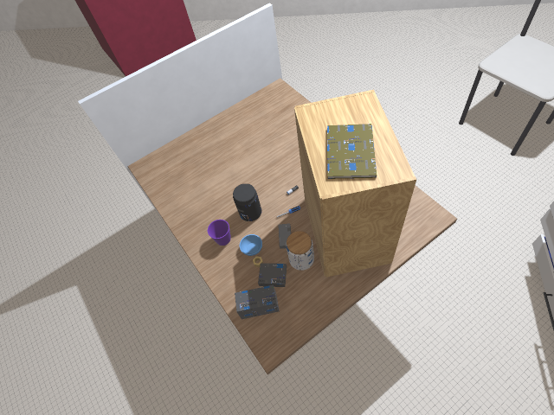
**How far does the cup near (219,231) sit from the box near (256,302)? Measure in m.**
That's roughly 0.35 m.

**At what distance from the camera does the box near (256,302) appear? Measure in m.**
Close to 1.20 m.

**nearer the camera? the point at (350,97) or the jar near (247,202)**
The point at (350,97) is closer.

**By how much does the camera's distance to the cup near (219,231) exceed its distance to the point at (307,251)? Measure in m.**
About 0.21 m further away.

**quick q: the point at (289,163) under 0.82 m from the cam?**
No

